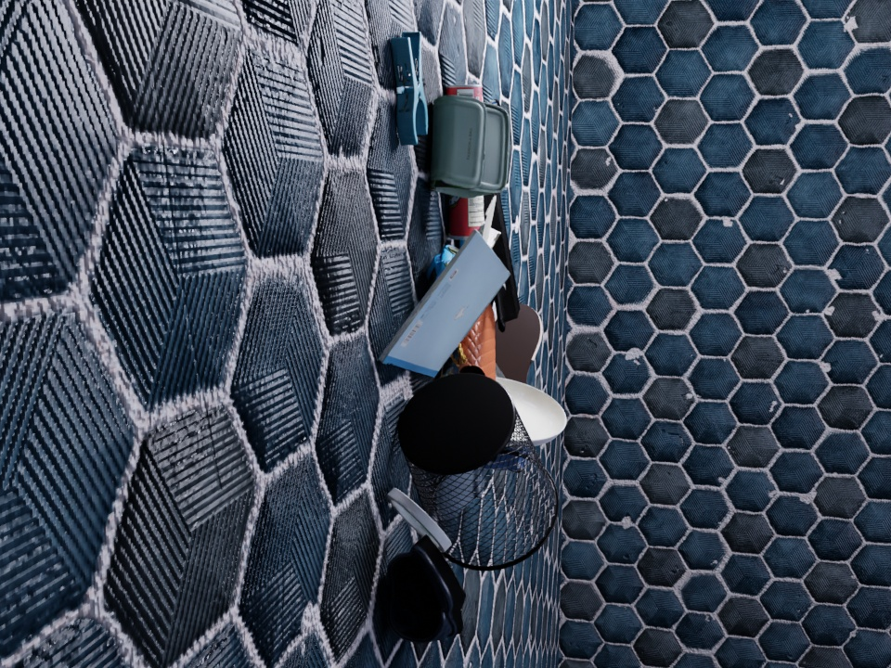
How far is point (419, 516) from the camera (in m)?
0.971
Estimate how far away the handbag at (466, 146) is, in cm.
113.7
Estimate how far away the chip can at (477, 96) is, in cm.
122.3
